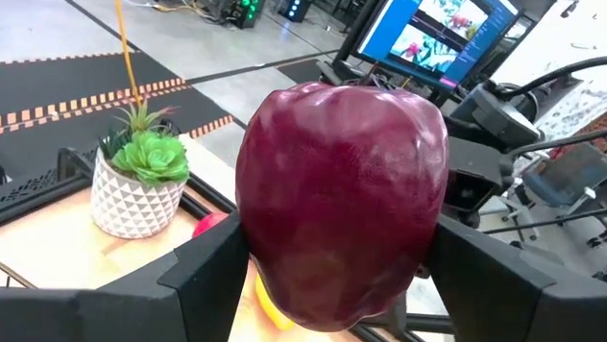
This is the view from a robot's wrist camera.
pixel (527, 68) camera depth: 4.90 meters
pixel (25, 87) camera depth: 1.75 meters
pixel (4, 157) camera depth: 1.38 meters
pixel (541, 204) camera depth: 3.77 meters
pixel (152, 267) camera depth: 0.07 meters
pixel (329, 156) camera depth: 0.07 meters
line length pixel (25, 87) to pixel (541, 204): 5.01 meters
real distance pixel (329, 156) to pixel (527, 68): 6.22 meters
